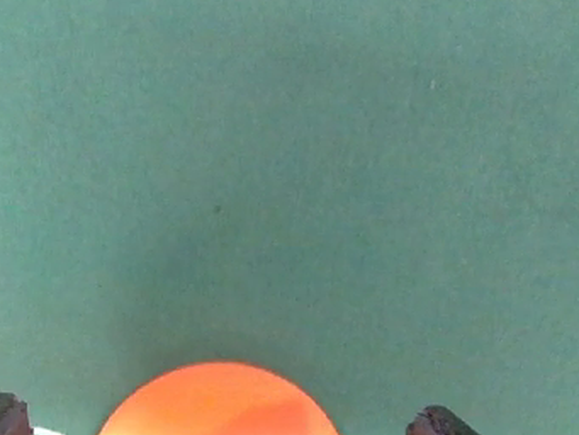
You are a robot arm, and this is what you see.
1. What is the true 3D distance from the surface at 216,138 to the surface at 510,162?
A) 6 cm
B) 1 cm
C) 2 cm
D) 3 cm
A)
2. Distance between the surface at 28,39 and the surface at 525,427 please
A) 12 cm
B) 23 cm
A)
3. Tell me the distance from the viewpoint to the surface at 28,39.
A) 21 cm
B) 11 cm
B)
